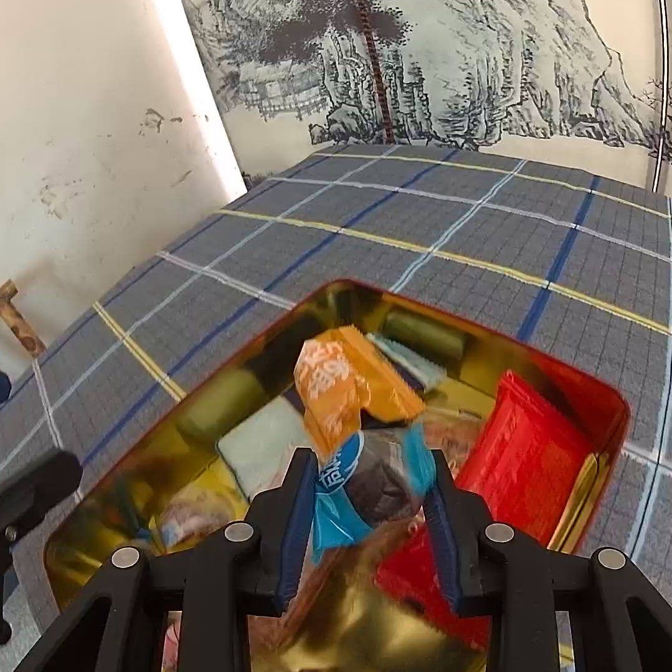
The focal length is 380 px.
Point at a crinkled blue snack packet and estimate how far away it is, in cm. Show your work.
Position in the image: (380, 476)
Opposite edges: (343, 444), (382, 523)
Apparent size = √((382 - 343)² + (523 - 444)²) = 88 px
Physical size ≈ 2.6 cm
Depth = focal length × physical size / apparent size = 380 × 2.6 / 88 = 11.2 cm
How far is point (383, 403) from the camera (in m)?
0.18
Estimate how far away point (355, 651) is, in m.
0.13
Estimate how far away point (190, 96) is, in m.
0.78
